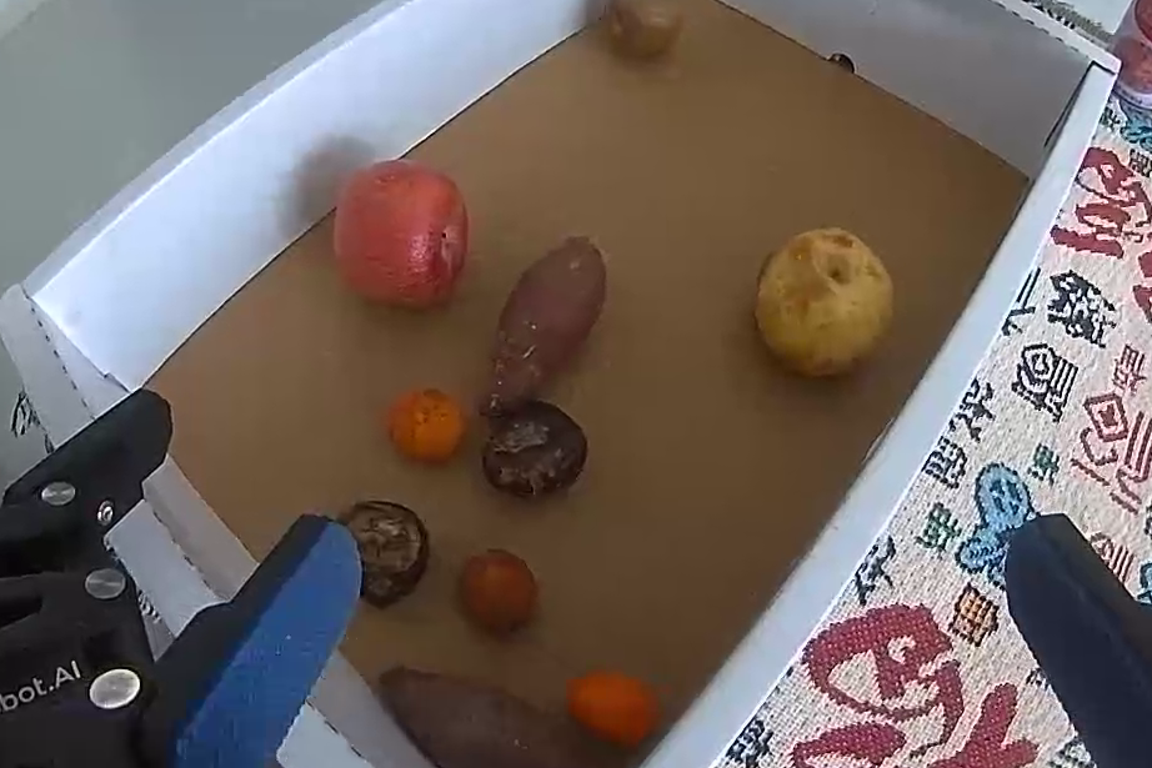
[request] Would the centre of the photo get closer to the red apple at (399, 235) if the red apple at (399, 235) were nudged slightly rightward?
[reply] yes
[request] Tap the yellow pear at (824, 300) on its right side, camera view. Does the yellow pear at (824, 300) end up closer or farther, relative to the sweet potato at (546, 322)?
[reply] closer
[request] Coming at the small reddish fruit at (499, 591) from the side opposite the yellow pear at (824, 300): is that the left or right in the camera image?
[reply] left
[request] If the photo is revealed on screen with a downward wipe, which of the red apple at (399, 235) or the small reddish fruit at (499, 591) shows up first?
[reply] the red apple
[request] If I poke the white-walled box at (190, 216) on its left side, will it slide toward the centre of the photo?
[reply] yes
